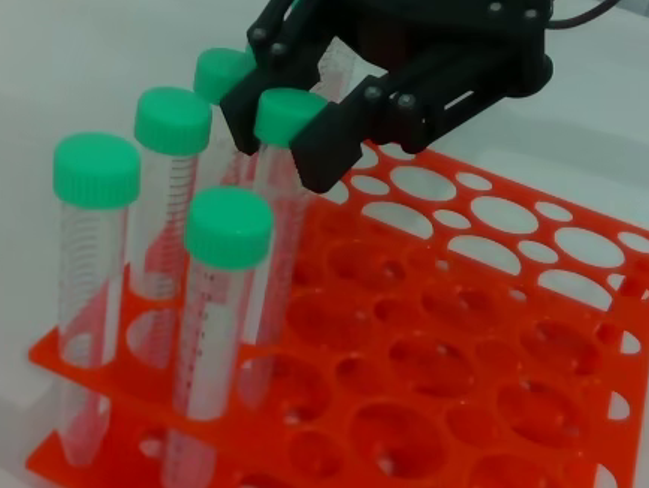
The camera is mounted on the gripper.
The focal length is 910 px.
Question: Does the gap between the lens and the spot at (268,183) exceed 18 centimeters?
Answer: Yes

Question: The spot at (48,310) and the spot at (462,294): distance (cm)?
Answer: 15.6 centimeters

Question: Tell me how far into the scene the spot at (50,319) sits, measured from the camera. [cm]
Answer: 34.2 centimeters

Question: Please report the distance between the lens and the spot at (305,461). [cm]
Answer: 24.7 centimeters

Question: What is the true 3D distance from the spot at (251,56) to the spot at (268,183) (cm)?
Answer: 4.4 centimeters

